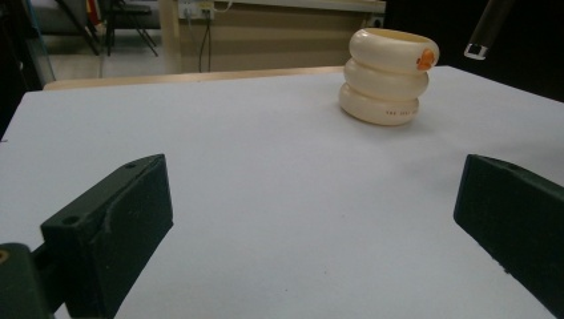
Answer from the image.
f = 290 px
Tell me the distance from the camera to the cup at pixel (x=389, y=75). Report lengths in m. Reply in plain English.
Around 0.32m.

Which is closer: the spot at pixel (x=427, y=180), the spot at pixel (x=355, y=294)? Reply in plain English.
It looks like the spot at pixel (x=355, y=294) is nearer.

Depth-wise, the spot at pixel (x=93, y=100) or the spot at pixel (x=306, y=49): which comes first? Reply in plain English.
That's the spot at pixel (x=93, y=100).

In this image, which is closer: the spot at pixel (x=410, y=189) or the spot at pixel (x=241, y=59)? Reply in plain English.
It looks like the spot at pixel (x=410, y=189) is nearer.

